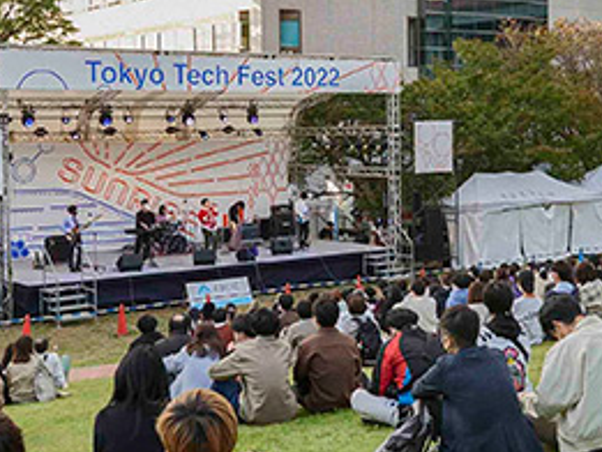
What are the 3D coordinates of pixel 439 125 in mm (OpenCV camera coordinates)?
(3051, -2207, 21468)

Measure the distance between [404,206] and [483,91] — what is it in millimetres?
3789

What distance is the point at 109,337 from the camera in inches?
701

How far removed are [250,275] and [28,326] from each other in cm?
508

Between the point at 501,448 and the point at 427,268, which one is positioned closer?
the point at 501,448

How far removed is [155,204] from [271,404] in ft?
57.3

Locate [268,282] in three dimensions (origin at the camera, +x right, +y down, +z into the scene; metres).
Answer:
(-0.65, 1.19, 21.54)

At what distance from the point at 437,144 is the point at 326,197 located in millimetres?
5401

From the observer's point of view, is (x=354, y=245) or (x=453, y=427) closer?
(x=453, y=427)

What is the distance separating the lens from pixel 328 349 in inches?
337

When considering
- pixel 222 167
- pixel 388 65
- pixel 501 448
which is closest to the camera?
pixel 501 448

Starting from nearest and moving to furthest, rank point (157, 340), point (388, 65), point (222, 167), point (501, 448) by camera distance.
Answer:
point (501, 448) < point (157, 340) < point (388, 65) < point (222, 167)

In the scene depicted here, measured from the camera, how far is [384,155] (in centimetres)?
2684

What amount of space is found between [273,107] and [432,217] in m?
5.57

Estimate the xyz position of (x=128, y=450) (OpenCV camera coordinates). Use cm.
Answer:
(-84, 111, 512)

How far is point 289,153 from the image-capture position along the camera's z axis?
27066mm

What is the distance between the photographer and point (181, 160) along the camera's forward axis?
83.8 ft

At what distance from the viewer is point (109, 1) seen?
4308cm

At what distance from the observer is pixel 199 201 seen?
1021 inches

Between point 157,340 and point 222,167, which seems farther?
point 222,167

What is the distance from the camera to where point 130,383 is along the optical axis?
5.12 meters

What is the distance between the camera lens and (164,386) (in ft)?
16.8

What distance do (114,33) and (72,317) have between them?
26.3 metres
